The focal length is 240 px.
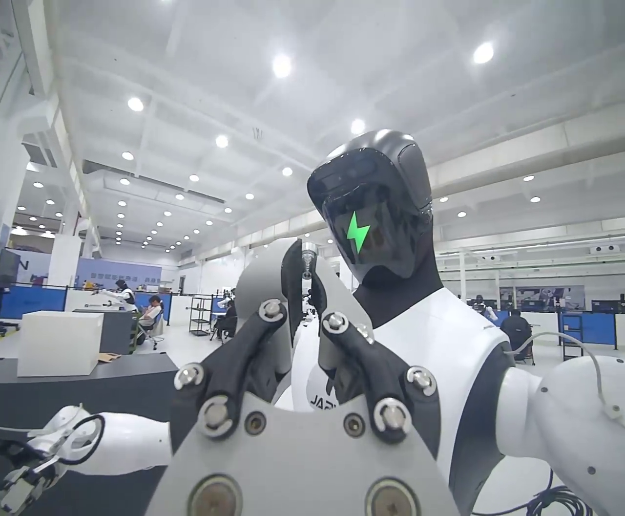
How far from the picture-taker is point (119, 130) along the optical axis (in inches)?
173.19

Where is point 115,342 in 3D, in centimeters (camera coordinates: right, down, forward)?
(-254.9, 109.8, 302.8)

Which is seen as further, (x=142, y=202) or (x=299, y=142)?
(x=142, y=202)

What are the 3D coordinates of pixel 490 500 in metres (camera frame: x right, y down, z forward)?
(1.109, 1.427, 1.205)

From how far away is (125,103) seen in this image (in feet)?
12.491

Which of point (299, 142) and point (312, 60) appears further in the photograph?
point (299, 142)

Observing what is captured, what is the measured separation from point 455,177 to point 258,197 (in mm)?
4613

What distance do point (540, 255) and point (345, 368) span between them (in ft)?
25.817

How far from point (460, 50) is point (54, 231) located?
382.45 inches

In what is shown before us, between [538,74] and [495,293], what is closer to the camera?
[538,74]

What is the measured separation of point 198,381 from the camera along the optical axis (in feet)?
0.230

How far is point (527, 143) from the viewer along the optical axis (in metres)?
3.289

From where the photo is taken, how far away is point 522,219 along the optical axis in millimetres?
4998

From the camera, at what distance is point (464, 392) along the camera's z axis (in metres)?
0.227

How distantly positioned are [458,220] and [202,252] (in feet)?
24.702

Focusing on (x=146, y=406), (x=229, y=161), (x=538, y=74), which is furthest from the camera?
(x=229, y=161)

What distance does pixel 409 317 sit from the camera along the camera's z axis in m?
0.312

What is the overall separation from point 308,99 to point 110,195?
6.354 metres

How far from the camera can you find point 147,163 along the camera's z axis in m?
5.351

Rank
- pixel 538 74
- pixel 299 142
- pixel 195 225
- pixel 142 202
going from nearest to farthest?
1. pixel 538 74
2. pixel 299 142
3. pixel 142 202
4. pixel 195 225

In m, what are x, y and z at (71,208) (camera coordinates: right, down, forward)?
(-6.341, -1.416, 5.961)

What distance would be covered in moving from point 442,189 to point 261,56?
366.8cm

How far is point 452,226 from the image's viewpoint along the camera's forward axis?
5934mm
